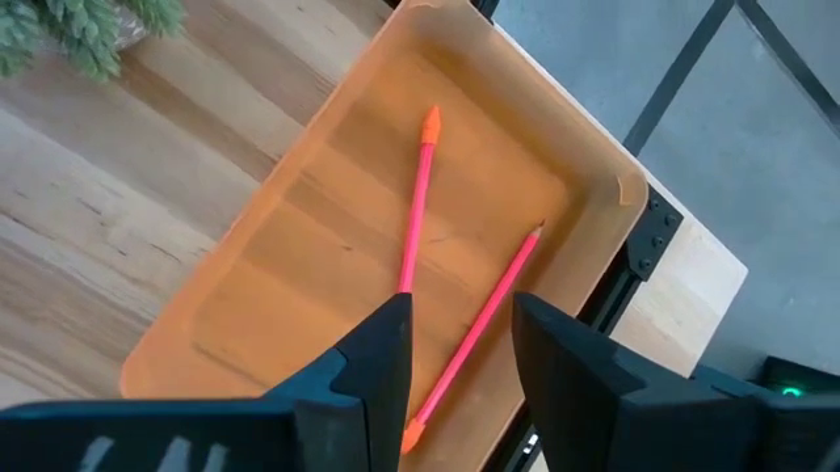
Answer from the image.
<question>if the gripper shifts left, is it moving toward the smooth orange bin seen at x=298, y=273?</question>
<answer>Yes.</answer>
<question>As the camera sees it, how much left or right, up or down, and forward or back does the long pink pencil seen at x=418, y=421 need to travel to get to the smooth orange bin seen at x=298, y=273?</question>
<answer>75 millimeters to the left, 106 millimeters up and 26 millimeters back.</answer>
